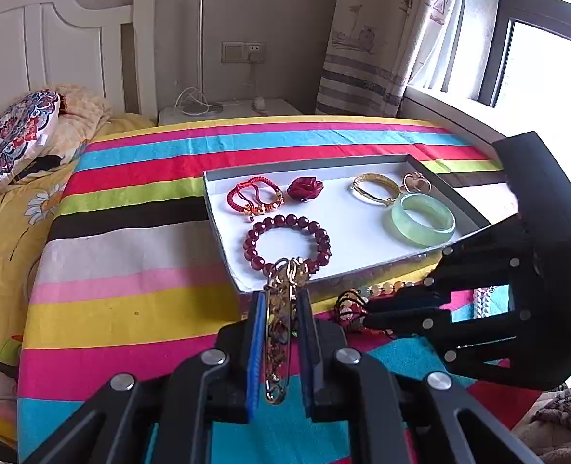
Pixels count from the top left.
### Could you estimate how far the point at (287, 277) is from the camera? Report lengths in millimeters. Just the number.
134

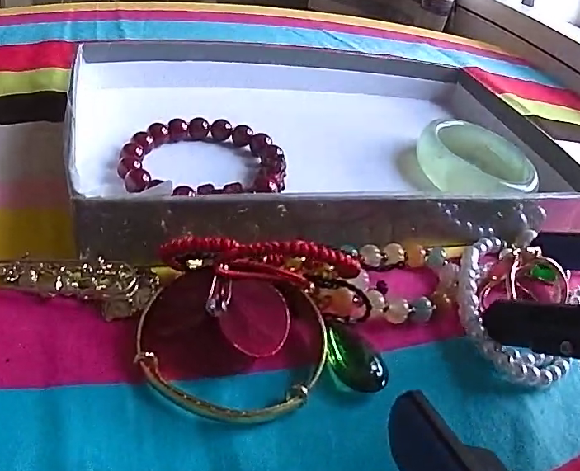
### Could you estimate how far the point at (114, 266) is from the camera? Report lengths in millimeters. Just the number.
172

